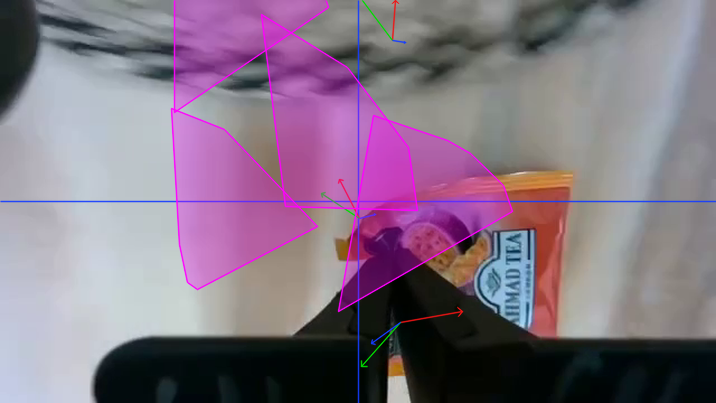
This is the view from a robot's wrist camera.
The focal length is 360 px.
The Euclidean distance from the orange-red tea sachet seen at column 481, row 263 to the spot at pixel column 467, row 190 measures 2.2 cm.
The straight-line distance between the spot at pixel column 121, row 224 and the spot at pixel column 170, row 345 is 11.4 cm.
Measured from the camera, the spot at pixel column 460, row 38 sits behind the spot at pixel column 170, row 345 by 5.8 cm.
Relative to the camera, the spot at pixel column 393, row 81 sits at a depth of 10.0 cm.
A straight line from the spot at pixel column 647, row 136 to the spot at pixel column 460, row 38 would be 6.0 cm long.
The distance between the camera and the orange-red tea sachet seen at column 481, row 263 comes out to 10.8 cm.
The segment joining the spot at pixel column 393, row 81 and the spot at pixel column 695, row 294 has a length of 11.8 cm.
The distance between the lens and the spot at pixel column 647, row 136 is 10.1 cm.
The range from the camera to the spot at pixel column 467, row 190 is 10.4 cm.
